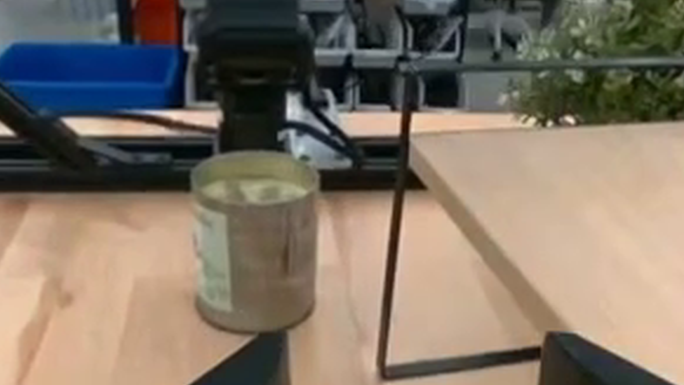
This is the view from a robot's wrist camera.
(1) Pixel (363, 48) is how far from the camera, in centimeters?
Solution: 223.5 cm
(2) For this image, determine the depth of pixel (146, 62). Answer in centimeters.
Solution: 223.2 cm
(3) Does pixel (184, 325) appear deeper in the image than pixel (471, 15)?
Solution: no
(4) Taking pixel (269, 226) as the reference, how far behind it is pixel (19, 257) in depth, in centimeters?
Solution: 8.8 cm
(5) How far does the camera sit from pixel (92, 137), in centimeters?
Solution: 65.5 cm
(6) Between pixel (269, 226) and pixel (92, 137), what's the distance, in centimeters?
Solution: 28.9 cm
